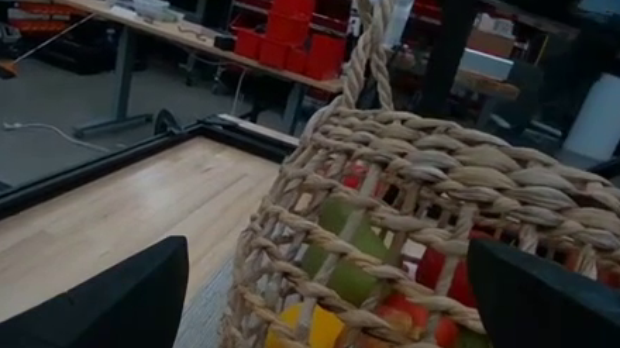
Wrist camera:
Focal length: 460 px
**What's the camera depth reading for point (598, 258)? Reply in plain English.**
It's 17.0 centimetres away.

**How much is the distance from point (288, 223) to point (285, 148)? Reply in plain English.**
67.1 centimetres or so.

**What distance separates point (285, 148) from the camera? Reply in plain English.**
I'd estimate 87.7 centimetres.

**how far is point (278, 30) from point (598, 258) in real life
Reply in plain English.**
It's about 230.6 centimetres.

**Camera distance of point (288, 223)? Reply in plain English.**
21.0 centimetres or so.

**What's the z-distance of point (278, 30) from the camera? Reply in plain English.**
Its depth is about 232.9 centimetres.

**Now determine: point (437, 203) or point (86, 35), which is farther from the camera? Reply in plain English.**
Point (86, 35) sits farther back.

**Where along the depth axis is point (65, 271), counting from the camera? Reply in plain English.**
It's roughly 40.3 centimetres from the lens.

